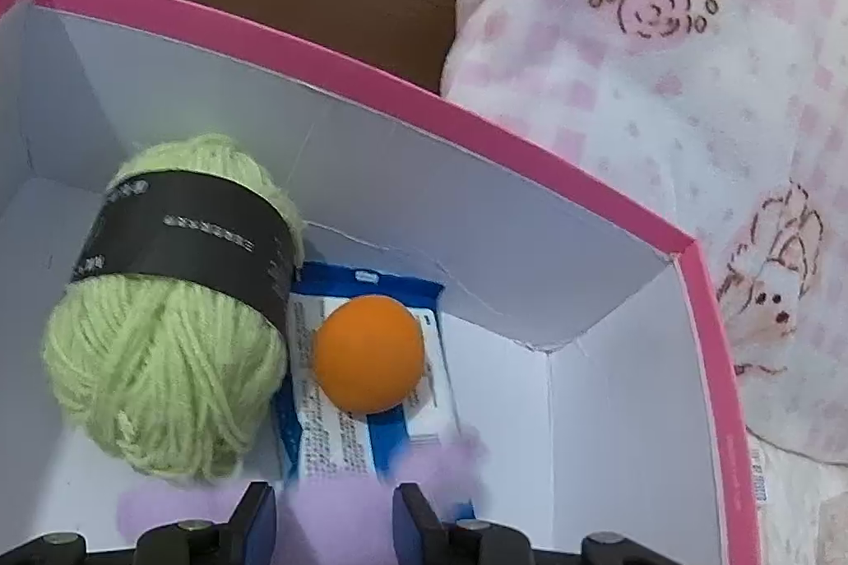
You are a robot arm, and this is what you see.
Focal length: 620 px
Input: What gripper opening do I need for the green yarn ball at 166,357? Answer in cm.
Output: 7.0
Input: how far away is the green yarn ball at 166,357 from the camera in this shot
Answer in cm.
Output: 16.7
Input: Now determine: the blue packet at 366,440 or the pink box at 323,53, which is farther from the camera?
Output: blue packet
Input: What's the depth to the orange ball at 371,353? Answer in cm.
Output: 20.7
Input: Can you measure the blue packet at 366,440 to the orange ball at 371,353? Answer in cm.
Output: 3.2
